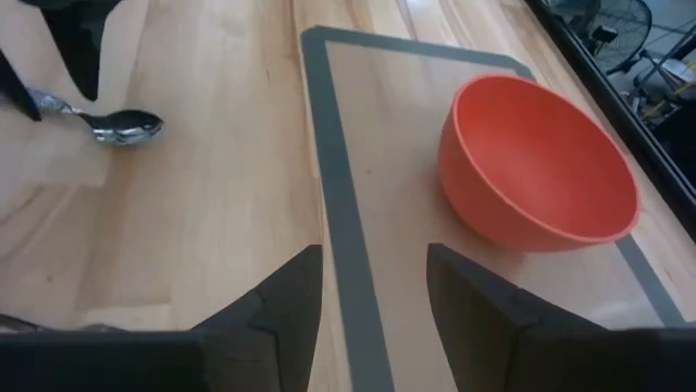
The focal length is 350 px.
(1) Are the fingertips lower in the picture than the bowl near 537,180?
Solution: Yes.
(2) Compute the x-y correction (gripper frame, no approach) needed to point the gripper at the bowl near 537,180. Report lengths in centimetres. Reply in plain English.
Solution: To center the bowl near 537,180 on the tool axis, the gripper moves 16.0 cm to the right and 3.8 cm down.
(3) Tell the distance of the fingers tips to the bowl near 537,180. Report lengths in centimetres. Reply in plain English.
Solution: The Euclidean distance from the gripper fingertips to the bowl near 537,180 is 26.2 cm.
